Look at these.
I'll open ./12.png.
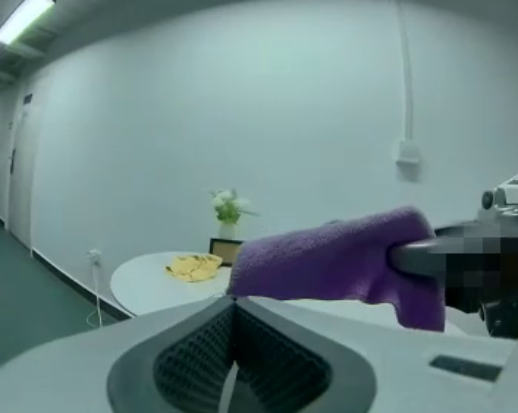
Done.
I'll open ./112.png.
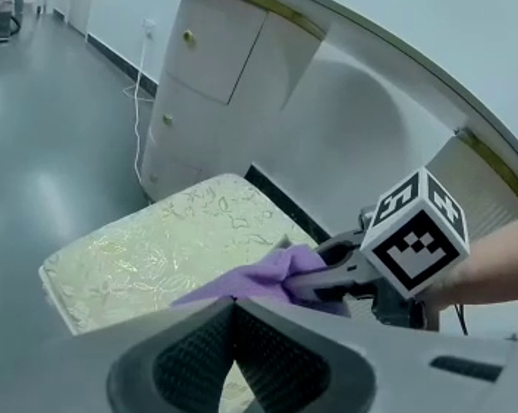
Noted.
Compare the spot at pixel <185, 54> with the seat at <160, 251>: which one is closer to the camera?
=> The seat at <160, 251>
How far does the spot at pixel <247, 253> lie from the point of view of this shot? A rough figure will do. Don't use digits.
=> One foot
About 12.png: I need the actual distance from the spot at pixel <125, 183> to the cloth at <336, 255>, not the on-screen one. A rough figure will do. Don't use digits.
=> Five feet
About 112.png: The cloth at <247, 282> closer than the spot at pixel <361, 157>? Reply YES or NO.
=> YES
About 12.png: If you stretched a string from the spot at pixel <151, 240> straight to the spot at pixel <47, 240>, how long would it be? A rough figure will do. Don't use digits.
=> Five feet
